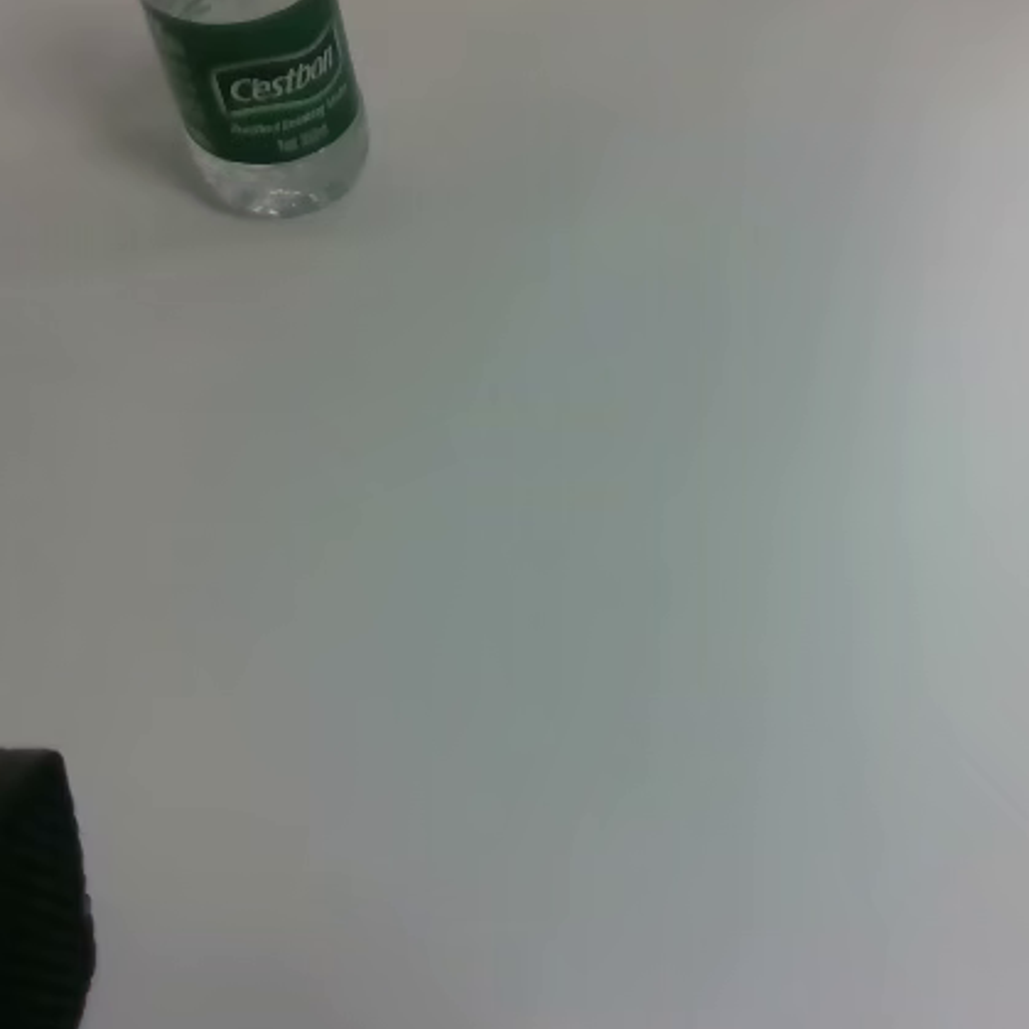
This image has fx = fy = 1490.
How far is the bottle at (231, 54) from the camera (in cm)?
43.8
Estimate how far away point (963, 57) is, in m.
0.558
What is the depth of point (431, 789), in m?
0.364
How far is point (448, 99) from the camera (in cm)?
52.4
